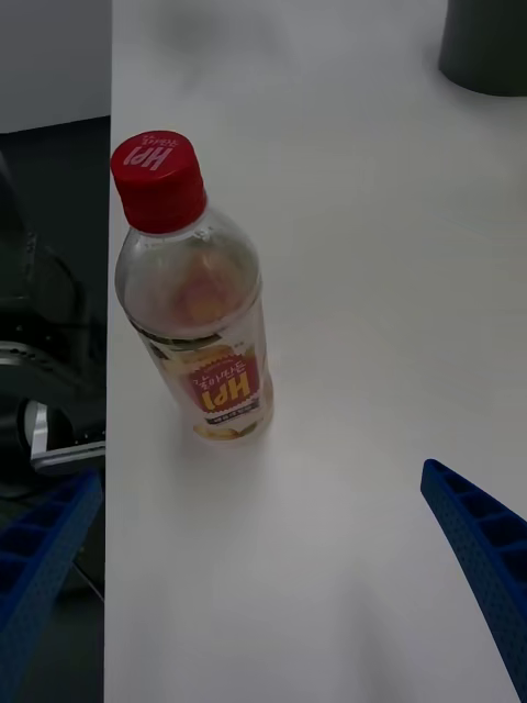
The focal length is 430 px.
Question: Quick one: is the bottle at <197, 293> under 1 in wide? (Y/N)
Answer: N.

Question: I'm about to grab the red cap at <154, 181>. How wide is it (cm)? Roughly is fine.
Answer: I'd say 3 cm.

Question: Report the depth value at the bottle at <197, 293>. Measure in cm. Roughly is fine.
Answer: About 18 cm from the camera.

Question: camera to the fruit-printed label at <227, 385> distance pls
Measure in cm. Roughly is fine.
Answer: About 24 cm from the camera.

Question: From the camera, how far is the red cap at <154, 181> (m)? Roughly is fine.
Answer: Maybe 0.15 m.

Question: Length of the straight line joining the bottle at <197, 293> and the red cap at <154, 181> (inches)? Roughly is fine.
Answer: Roughly 2 in in a straight line.

